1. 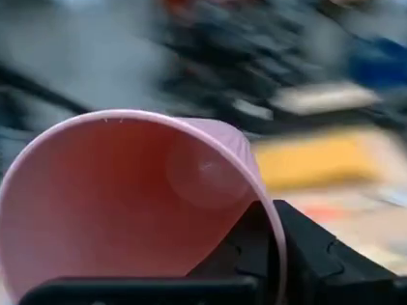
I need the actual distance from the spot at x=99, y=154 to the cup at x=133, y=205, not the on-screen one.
34 mm.

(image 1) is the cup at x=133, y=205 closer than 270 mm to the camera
Yes.

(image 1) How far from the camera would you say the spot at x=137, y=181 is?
152 mm.

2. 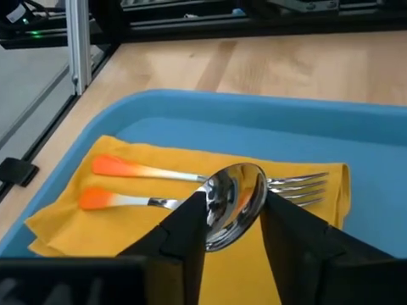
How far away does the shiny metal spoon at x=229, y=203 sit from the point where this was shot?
98 mm.

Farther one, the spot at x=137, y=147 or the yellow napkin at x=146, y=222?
The spot at x=137, y=147.

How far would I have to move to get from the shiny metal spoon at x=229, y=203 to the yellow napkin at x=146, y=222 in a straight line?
120 mm.

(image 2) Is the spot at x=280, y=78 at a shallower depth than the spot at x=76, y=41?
Yes.

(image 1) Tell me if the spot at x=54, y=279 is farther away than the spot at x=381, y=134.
No.

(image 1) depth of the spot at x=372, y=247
406 mm.

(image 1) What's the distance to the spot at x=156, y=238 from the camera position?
148 mm.

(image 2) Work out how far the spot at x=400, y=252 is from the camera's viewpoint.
154 mm.

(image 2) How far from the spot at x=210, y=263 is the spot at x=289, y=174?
81 mm.

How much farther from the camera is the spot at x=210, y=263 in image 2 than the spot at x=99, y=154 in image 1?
46 mm.

